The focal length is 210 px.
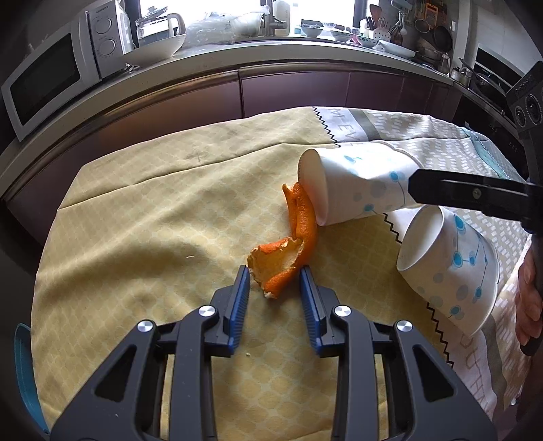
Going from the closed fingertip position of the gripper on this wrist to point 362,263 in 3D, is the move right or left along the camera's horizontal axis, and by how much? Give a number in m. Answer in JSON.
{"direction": "right", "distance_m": 0.062}

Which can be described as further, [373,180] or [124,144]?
[124,144]

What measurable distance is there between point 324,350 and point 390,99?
0.88 meters

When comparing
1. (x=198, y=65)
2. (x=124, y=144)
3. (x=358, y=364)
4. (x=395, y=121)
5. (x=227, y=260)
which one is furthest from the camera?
(x=124, y=144)

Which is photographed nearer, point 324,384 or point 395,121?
point 324,384

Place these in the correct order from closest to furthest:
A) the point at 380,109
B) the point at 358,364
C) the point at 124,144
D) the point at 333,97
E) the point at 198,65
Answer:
the point at 358,364 → the point at 198,65 → the point at 124,144 → the point at 333,97 → the point at 380,109

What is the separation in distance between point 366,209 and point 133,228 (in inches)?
6.86

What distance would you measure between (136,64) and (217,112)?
0.953 ft

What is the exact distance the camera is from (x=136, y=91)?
0.924ft

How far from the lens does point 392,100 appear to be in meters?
0.63

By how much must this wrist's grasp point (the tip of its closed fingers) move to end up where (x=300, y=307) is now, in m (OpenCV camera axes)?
(0.016, 0.018, -0.015)

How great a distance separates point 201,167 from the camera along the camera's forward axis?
194mm

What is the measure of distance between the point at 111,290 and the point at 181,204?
0.09 metres

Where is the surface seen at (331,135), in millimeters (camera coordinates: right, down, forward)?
(69, -100, 227)

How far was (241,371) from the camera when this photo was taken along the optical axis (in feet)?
0.30

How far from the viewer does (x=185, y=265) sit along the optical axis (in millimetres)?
129

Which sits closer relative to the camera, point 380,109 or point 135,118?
point 135,118

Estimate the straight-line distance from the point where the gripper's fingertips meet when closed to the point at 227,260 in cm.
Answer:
3.1

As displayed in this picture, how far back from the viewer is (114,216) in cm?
15.5

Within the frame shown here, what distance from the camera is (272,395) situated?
83 millimetres

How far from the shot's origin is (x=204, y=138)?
0.749ft

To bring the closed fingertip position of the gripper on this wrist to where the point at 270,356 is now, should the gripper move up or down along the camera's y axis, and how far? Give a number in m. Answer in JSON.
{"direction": "down", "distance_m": 0.041}

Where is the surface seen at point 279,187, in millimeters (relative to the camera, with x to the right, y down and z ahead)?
(5, -27, 176)

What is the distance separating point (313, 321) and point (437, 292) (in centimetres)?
7.9

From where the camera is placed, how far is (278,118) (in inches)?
9.41

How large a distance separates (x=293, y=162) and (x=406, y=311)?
0.16 metres

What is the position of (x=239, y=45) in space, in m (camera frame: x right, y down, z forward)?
(-0.078, -0.395, 0.349)
